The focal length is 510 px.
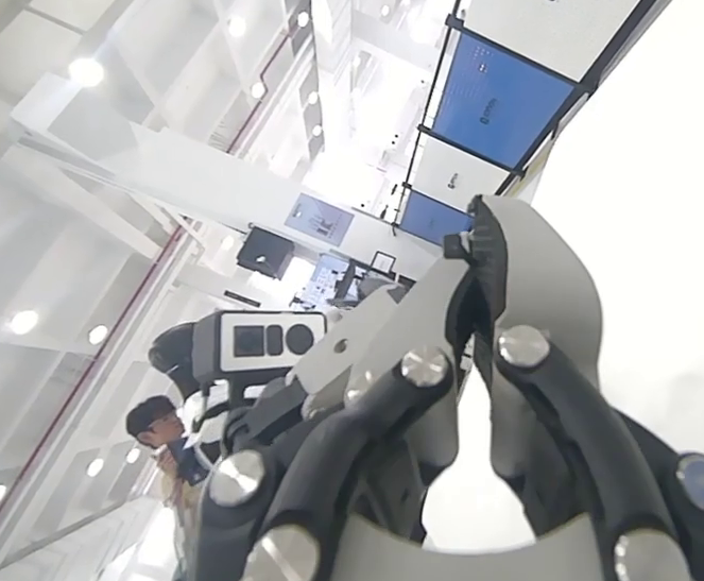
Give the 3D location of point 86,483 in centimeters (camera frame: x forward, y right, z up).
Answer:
(895.8, -375.3, -283.6)

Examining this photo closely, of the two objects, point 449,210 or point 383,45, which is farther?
point 383,45

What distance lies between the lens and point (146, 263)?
8.861m

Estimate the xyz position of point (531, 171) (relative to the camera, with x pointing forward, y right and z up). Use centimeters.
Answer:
(392.1, 161.9, 106.8)

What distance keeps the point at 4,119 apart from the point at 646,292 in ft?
23.219

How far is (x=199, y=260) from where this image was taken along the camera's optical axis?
8.905 metres

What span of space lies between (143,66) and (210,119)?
1280mm

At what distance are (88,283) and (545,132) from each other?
7.059 m

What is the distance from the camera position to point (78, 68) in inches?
247.56

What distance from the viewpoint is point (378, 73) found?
8048 millimetres

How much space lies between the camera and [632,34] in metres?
2.367

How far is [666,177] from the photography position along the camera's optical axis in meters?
0.288

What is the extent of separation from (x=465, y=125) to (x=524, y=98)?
67.6 centimetres

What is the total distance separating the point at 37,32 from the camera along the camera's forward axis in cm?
615.9

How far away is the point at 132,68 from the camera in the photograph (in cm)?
689.5

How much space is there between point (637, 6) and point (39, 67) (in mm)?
6306

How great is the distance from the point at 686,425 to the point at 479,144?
4.204 meters

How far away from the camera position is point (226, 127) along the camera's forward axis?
8.396 m

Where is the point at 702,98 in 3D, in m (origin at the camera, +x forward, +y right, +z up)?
(0.270, 0.243, 0.134)
